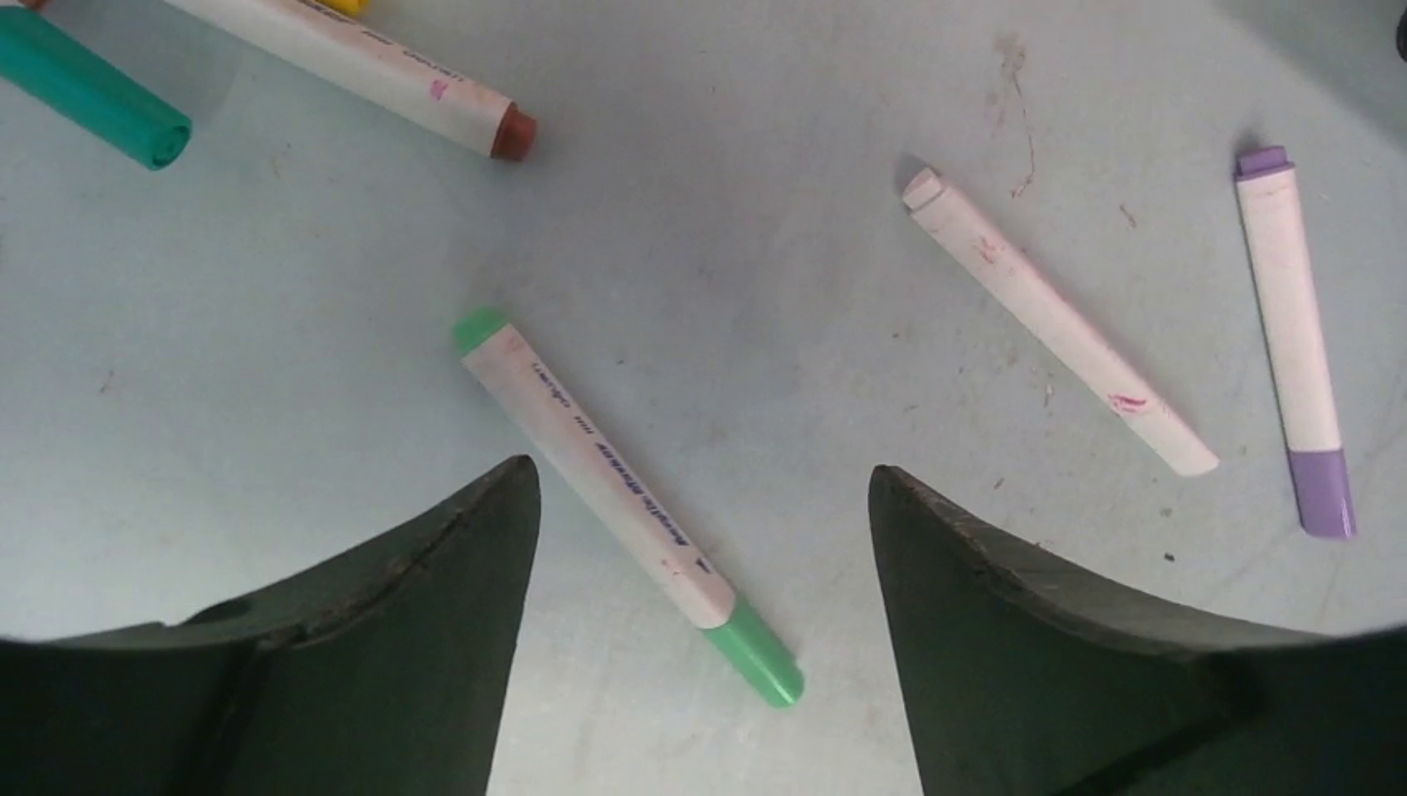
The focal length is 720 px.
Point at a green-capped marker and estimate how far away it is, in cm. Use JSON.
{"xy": [623, 503], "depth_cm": 17.1}
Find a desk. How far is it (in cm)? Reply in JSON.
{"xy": [249, 365], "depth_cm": 15.1}
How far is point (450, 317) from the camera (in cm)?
16.0
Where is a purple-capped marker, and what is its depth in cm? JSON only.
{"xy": [1299, 357], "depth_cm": 21.0}
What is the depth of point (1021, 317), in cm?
19.1
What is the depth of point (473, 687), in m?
0.110
